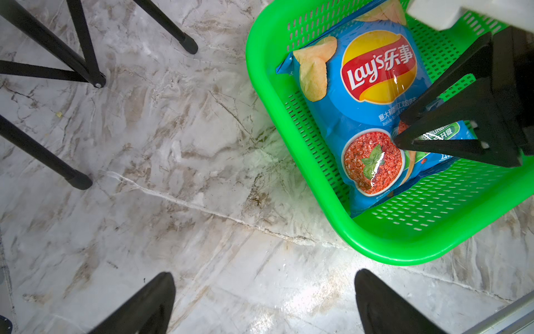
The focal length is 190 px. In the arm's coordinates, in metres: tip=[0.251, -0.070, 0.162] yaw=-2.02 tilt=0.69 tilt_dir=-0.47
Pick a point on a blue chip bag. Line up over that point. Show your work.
Blue chip bag: pixel (358, 71)
Going straight down, the gripper lands at: (263, 240)
Error right in the image ≈ 0.099 m
Error up in the image ≈ 0.163 m
Image right, in the arm's axes = (cos(yaw), sin(yaw)) = (cos(-2.02), sin(-2.02)) = (-0.434, -0.901)
Image up, in the arm's axes = (-sin(yaw), cos(yaw)) = (0.901, -0.434)
Move = error right × image right + error up × image up = 0.099 × (-0.434, -0.901) + 0.163 × (0.901, -0.434) = (0.104, -0.160) m
New position = tip + move = (0.251, -0.070) + (0.104, -0.160) = (0.355, -0.230) m
Length of the move = √(0.104² + (-0.160)²) = 0.191 m
Lined up before the move (within 0.02 m)? 0.191 ≥ 0.02, so no
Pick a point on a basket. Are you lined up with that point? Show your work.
Basket: pixel (405, 232)
Going straight down, the gripper lands at: (263, 240)
Error right in the image ≈ 0.131 m
Error up in the image ≈ 0.013 m
Image right, in the arm's axes = (cos(yaw), sin(yaw)) = (cos(-2.02), sin(-2.02)) = (-0.434, -0.901)
Image up, in the arm's axes = (-sin(yaw), cos(yaw)) = (0.901, -0.434)
Move = error right × image right + error up × image up = 0.131 × (-0.434, -0.901) + 0.013 × (0.901, -0.434) = (-0.045, -0.124) m
New position = tip + move = (0.251, -0.070) + (-0.045, -0.124) = (0.206, -0.194) m
Length of the move = √((-0.045)² + (-0.124)²) = 0.132 m
Lined up (within 0.02 m)? 0.132 ≥ 0.02, so no
